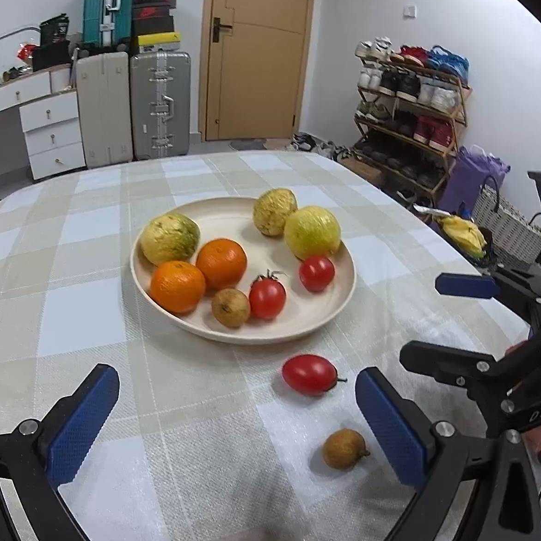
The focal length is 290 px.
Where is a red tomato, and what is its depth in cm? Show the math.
Position in the image: (316, 273)
Edges: (303, 285), (329, 260)
Apparent span = sqrt((329 - 303)^2 + (285 - 260)^2) = 36 px
Real span ≈ 3.1 cm
Depth = focal length * real span / apparent span = 290 * 3.1 / 36 = 25.0 cm
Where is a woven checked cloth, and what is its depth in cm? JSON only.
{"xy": [203, 467], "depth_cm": 13.5}
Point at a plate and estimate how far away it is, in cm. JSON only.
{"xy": [224, 216], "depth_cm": 31.2}
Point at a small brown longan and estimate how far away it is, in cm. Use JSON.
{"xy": [345, 446], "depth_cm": 12.8}
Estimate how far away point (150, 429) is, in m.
0.149
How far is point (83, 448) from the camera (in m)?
0.072
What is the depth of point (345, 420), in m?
0.160
